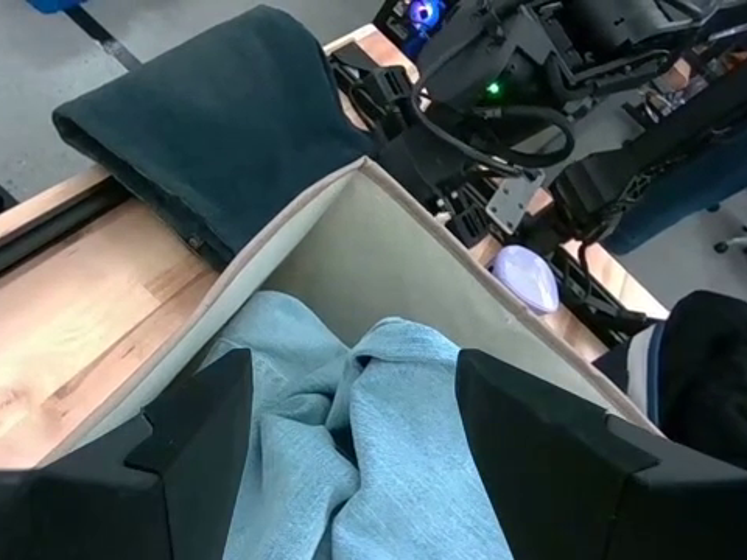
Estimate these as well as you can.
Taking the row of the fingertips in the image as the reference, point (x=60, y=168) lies above it.
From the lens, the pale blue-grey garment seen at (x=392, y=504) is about 22 centimeters away.
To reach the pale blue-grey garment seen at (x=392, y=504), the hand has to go right.
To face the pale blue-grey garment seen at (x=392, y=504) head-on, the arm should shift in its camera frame down.
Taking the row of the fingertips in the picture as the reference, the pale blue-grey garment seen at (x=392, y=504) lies below it.
